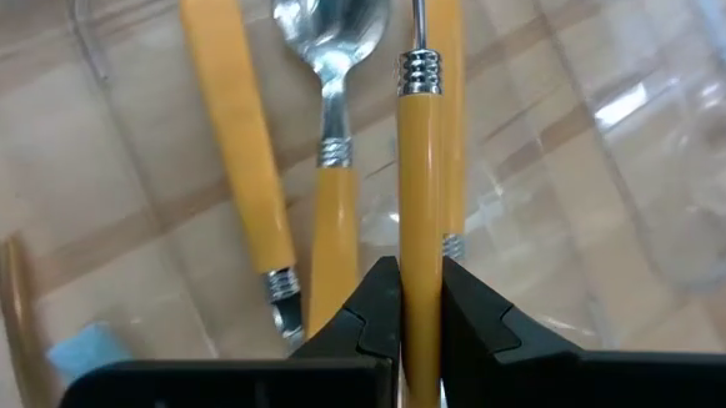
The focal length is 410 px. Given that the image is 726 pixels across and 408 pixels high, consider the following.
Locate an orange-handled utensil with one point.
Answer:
(417,216)

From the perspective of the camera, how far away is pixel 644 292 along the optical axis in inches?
6.88

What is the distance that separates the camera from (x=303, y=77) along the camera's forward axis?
0.457 feet

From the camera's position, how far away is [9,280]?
0.388 feet

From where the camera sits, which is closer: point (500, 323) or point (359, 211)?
point (500, 323)

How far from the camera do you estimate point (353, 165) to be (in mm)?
143

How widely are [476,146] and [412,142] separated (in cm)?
8.2

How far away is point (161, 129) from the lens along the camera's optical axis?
0.129 meters

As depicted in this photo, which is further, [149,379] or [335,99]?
[335,99]

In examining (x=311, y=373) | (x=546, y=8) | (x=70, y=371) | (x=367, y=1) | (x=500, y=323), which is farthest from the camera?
(x=546, y=8)

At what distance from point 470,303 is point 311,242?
7.4cm

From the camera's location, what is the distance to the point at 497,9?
16.3 centimetres

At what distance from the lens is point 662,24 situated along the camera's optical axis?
18.5 centimetres

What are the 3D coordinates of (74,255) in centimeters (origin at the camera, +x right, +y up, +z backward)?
(-8.6, -1.5, -12.3)

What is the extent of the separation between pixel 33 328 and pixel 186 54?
3.68 inches

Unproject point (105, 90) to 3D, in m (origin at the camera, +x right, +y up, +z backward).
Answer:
(-0.079, 0.035, -0.126)

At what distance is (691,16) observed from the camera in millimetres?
190

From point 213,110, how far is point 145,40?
0.103 ft
